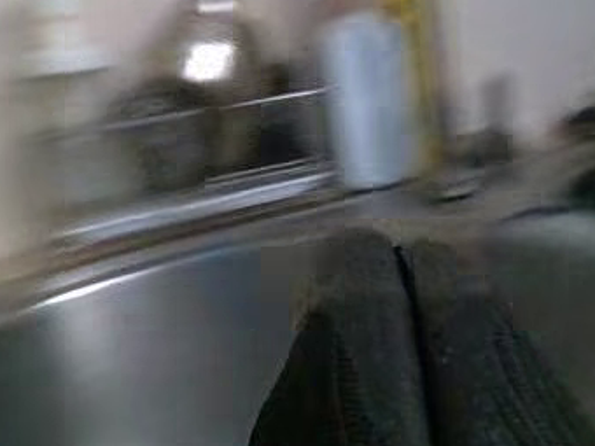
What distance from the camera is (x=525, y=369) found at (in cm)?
6.4

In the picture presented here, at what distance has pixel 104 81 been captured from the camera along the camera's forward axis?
0.48 meters

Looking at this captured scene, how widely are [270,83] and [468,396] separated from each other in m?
0.45

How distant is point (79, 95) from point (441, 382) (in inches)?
17.41

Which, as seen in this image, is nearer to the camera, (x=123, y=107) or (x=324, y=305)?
(x=324, y=305)

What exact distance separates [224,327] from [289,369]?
1.271ft

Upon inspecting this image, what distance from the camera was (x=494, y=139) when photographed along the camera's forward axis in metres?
0.57

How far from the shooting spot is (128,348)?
1.428 feet

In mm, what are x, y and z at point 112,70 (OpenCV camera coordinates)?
(-126, -105, 495)

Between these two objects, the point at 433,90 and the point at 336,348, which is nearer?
the point at 336,348

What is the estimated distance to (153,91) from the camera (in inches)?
18.61

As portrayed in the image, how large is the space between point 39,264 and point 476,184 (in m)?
0.29

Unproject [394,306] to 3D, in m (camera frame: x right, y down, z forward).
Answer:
(0.010, 0.009, 0.073)

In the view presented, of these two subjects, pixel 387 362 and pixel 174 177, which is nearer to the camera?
pixel 387 362

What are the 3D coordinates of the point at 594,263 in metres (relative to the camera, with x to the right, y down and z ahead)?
(0.136, 0.019, 0.316)

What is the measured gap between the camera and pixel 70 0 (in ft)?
1.61

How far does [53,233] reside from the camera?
1.492 feet

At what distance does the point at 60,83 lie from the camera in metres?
0.46

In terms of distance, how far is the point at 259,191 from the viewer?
1.601ft

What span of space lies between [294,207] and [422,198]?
3.54 inches

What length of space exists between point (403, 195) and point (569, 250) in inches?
7.14
